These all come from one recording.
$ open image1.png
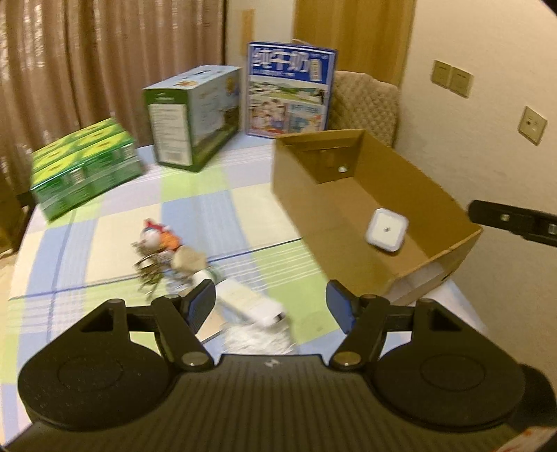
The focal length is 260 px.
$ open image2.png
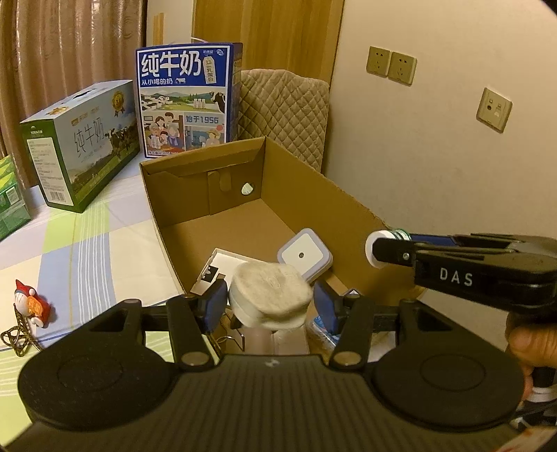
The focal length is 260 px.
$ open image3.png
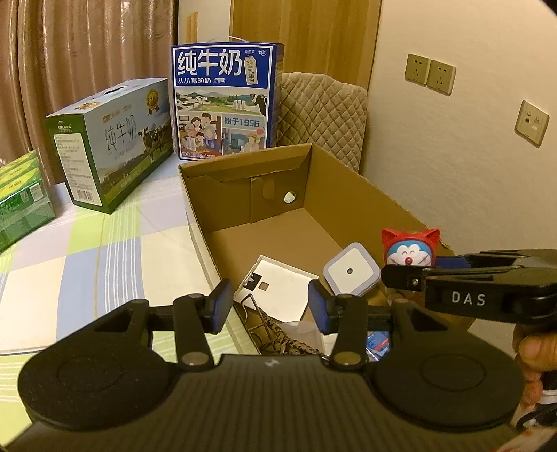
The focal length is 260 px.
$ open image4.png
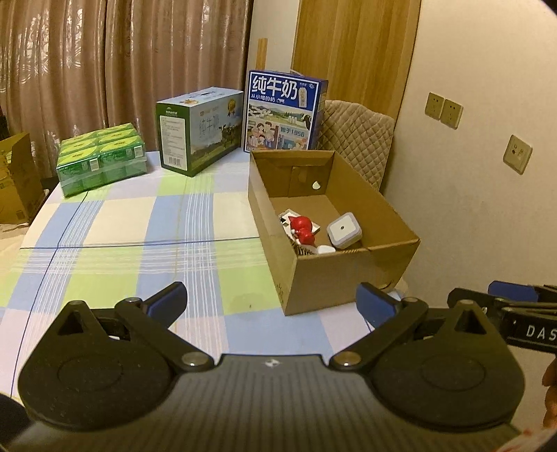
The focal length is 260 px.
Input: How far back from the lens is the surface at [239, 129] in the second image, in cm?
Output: about 66.6 centimetres
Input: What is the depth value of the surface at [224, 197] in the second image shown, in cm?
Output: about 44.3 centimetres
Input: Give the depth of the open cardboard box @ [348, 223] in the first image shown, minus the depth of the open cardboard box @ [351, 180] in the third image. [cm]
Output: -4.5 centimetres
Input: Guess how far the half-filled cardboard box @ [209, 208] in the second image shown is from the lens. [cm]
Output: about 43.9 centimetres
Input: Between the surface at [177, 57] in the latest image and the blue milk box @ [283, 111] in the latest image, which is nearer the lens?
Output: the blue milk box @ [283, 111] in the latest image
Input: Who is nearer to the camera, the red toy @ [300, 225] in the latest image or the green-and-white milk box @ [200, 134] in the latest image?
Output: the red toy
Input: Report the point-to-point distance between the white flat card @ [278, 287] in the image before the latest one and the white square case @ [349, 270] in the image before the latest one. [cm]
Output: about 9.3 centimetres
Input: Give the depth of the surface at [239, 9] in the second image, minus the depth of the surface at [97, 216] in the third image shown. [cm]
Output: 8.4 centimetres
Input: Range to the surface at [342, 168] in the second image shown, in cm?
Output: about 92.4 centimetres
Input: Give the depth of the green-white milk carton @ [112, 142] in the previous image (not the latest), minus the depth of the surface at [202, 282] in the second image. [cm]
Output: 5.4 centimetres
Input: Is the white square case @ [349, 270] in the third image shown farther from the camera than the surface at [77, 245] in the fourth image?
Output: no
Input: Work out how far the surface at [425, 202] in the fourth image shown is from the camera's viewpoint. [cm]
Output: about 87.6 centimetres
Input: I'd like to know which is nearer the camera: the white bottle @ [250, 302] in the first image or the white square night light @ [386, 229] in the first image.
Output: the white bottle
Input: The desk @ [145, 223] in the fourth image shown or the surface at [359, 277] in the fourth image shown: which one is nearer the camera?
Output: the surface at [359, 277] in the fourth image shown
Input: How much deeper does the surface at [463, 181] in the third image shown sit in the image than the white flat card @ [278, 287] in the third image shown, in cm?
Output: about 24.9 centimetres
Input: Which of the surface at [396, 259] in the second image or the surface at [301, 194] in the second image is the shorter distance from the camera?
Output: the surface at [396, 259] in the second image
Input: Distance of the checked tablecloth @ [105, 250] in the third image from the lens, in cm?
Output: about 36.0 centimetres
